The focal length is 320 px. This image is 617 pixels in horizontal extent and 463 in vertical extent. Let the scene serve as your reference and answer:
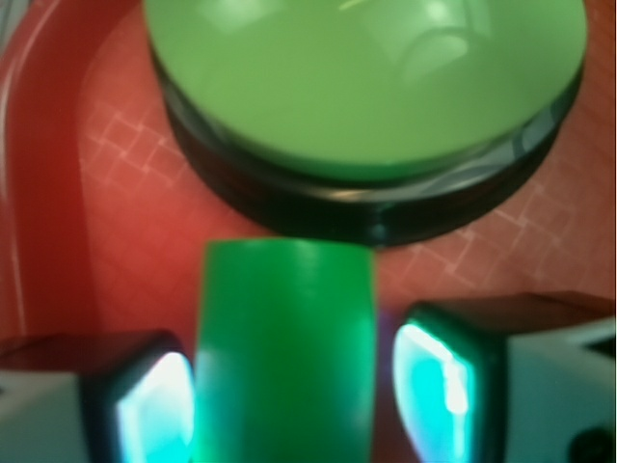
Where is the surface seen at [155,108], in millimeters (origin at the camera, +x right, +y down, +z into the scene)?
(-33, -31, 75)

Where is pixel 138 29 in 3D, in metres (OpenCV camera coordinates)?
(-0.040, -0.054, 0.078)

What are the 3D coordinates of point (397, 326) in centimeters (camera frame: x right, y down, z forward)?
(2.1, 1.8, 6.4)

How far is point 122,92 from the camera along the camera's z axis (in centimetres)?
7.7

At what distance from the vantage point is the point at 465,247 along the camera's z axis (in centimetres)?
6.3

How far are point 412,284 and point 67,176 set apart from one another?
0.08 m

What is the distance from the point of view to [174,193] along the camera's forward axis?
0.236 ft

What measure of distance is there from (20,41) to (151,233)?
58 mm

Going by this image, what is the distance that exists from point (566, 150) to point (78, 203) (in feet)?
0.36

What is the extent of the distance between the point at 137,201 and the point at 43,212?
0.02m

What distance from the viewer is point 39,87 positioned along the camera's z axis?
0.233 feet

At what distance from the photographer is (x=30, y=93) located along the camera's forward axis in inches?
2.74

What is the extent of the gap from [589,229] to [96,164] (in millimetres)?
111

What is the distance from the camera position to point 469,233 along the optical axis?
6.3cm

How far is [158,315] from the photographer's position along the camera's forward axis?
69mm

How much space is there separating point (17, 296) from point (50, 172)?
0.03 m

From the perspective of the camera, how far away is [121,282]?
71 millimetres

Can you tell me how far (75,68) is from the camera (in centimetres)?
7.7
